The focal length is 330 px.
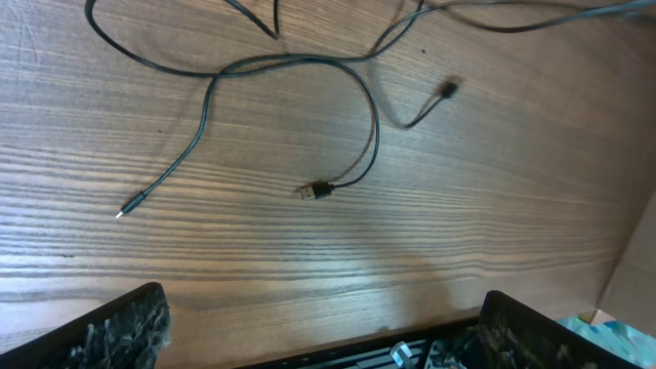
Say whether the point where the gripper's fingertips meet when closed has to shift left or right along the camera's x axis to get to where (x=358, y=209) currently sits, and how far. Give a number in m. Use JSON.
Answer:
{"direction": "right", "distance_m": 0.034}

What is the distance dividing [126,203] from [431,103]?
0.318 m

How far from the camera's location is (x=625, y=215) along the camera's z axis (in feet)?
2.396

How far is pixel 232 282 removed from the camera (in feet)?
1.095

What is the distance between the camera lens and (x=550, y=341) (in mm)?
67

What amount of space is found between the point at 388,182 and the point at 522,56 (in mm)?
241

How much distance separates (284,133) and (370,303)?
0.261 m

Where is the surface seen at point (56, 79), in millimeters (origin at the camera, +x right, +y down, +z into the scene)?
(-183, -71, 222)

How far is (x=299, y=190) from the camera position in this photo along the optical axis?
0.335m

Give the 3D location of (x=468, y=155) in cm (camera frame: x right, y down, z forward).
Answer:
(18.3, -3.9, 43.3)

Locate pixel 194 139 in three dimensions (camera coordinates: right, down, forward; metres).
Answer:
(-0.111, -0.037, 0.273)

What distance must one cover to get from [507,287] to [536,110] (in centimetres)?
31.7

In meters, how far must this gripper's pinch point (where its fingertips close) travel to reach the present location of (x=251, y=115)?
0.226

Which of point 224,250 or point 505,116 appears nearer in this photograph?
point 224,250

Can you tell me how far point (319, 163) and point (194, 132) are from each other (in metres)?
0.121

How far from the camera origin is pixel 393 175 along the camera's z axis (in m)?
0.385

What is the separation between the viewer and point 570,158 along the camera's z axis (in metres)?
0.549

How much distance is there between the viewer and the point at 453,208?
1.486 ft

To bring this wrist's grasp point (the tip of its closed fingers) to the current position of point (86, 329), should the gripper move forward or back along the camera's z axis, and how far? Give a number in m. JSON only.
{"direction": "back", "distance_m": 0.031}

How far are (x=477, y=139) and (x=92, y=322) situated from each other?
17.49 inches

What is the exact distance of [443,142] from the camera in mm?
404

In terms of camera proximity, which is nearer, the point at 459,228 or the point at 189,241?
the point at 189,241

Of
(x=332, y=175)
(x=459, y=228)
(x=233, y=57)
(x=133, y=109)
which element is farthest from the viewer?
(x=459, y=228)

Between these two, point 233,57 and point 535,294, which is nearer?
point 233,57

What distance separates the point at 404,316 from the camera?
48.0cm

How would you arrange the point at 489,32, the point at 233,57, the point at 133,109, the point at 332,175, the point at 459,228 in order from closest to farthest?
the point at 133,109 < the point at 233,57 < the point at 332,175 < the point at 489,32 < the point at 459,228

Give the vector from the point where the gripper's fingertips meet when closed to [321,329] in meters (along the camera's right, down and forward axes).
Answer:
(-0.008, 0.146, 0.317)
